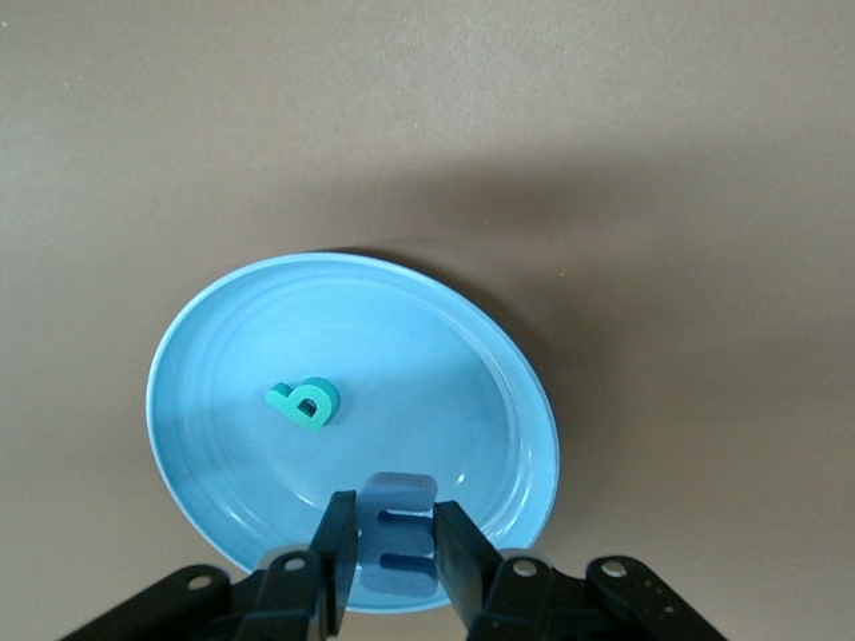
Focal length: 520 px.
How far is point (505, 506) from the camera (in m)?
0.25
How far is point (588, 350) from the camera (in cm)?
23.5
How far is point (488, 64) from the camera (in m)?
0.20
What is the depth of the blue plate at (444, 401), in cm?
24.6
